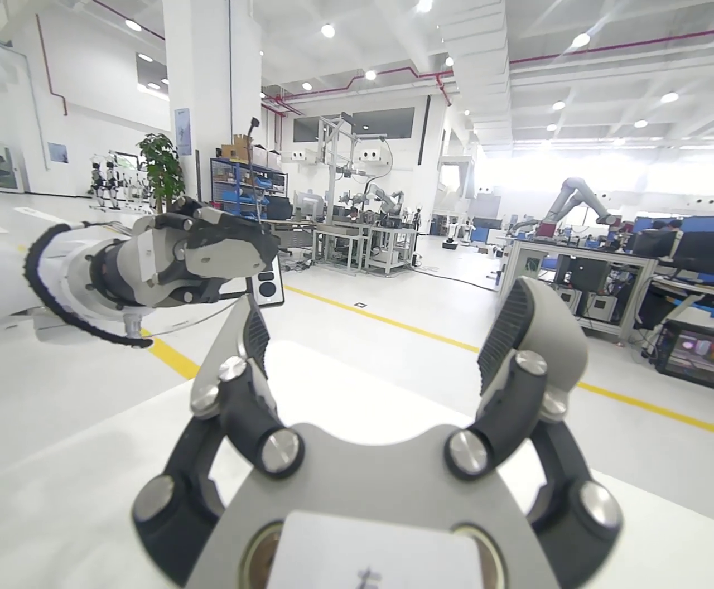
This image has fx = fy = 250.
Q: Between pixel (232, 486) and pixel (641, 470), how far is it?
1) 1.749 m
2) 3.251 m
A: 1
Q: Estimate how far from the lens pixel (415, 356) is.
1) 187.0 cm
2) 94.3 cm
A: 1
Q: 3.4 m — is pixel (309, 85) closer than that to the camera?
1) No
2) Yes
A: 1
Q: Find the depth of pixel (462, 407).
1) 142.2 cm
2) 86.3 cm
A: 1
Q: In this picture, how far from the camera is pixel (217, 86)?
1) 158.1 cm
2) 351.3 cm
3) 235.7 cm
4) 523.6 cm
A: 2
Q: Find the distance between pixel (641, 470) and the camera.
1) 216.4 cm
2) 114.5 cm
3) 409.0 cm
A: 2
